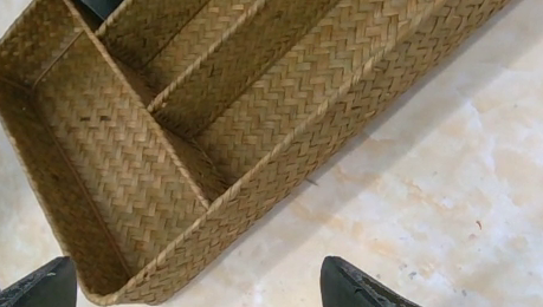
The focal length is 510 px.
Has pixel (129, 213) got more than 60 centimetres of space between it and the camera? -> No
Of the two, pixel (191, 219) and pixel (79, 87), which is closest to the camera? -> Pixel (191, 219)
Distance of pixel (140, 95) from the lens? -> 35.8 centimetres
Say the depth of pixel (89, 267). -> 33.2 centimetres
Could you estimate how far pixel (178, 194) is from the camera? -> 37.0 centimetres
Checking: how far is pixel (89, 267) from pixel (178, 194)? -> 8.2 centimetres
